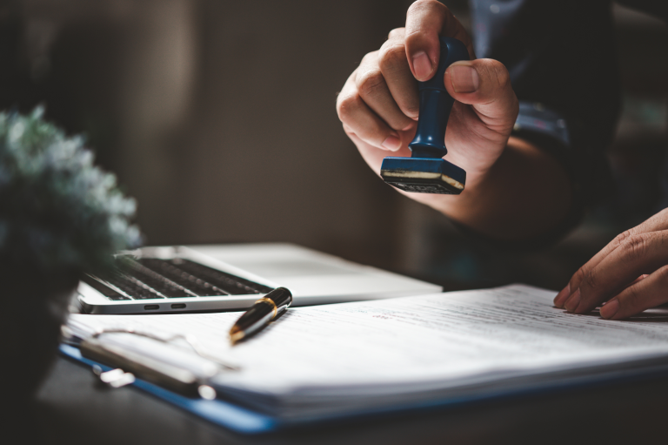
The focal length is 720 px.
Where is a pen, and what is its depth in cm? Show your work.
Position in the image: (261, 313)
Edges: (230, 339), (289, 291)
Apparent span = sqrt((289 - 230)^2 + (339 - 291)^2) = 76 px
Real span: about 4.5 cm
Distance from the camera = focal length * real span / apparent span = 720 * 4.5 / 76 = 42.6 cm
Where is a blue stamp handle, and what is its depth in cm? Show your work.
Position in the image: (436, 104)
Edges: (424, 157), (452, 38)
Apparent span = sqrt((452 - 424)^2 + (157 - 38)^2) = 122 px
Real span: about 8.3 cm
Distance from the camera = focal length * real span / apparent span = 720 * 8.3 / 122 = 49.0 cm
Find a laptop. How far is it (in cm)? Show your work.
Position in the image: (235, 279)
Edges: (81, 282), (441, 287)
Apparent span = sqrt((441 - 81)^2 + (287 - 282)^2) = 360 px
Real span: about 28.9 cm
Distance from the camera = focal length * real span / apparent span = 720 * 28.9 / 360 = 57.8 cm
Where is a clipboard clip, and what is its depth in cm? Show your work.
Position in the image: (149, 364)
Edges: (79, 348), (239, 369)
Apparent span = sqrt((239 - 79)^2 + (369 - 348)^2) = 161 px
Real span: about 8.2 cm
Distance from the camera = focal length * real span / apparent span = 720 * 8.2 / 161 = 36.7 cm
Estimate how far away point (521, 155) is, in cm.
69.9
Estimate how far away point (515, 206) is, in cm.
72.3
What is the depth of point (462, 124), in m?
0.585
